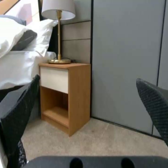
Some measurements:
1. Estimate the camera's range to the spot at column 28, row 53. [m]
0.951 m from the camera.
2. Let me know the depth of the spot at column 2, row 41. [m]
0.745 m.
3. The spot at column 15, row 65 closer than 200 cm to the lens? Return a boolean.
true
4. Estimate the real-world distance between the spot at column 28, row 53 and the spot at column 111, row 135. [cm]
Around 86.0 cm, point to point.
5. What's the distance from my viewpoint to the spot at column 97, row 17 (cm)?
The camera is 102.7 cm from the spot at column 97, row 17.
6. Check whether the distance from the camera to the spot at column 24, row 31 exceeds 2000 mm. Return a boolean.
false
